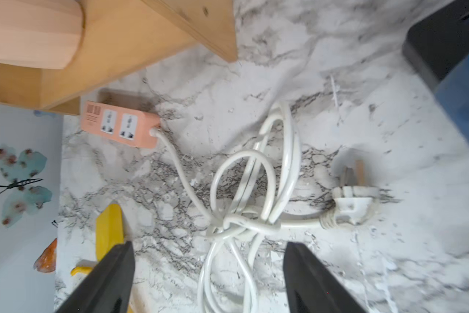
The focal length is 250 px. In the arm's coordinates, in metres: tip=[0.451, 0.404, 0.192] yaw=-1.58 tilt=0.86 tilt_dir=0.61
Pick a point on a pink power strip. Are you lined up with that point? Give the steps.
Pink power strip: pixel (120, 124)
Where the gripper would land if lowered straight down: (305, 210)
Gap right in the picture ≈ -0.241 m
Gap up in the picture ≈ 0.097 m
Picture right, in the arm's axes = (cos(yaw), sin(yaw)) = (cos(-1.58), sin(-1.58)) = (-0.009, -1.000)
Picture up, in the arm's axes = (-sin(yaw), cos(yaw)) = (1.000, -0.009)
Move = gap right × picture right + gap up × picture up = -0.241 × (-0.009, -1.000) + 0.097 × (1.000, -0.009) = (0.099, 0.240) m
New position = tip + move = (0.451, 0.404) + (0.099, 0.240) = (0.550, 0.644) m
Distance to move = √(0.099² + 0.240²) = 0.260 m
Lined up (within 0.02 m)? 0.260 ≥ 0.02, so no
